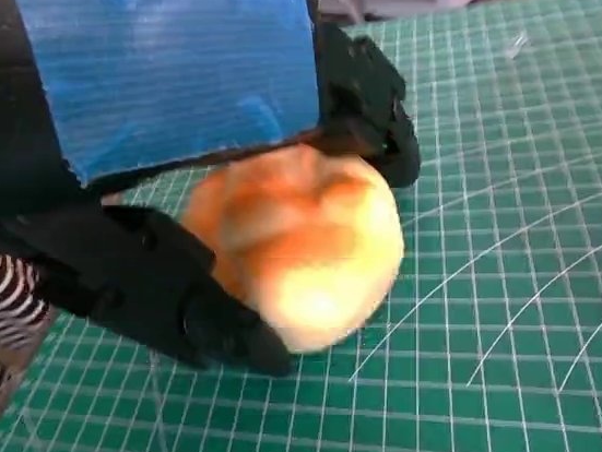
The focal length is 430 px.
Quick check: how far is the round bun at pixel column 296, row 248 from point column 247, row 417, in centimeters? Round it. Don't use digits.
Six centimetres
Could you tell me how far apart point column 514, row 74 and point column 421, row 320 really are, in centimeters? Round it. Don't use digits.
Fifteen centimetres
What's the distance to the round bun at pixel column 296, row 248 from the camera position, in centimeters? Round it. Don't use digits.
Twelve centimetres
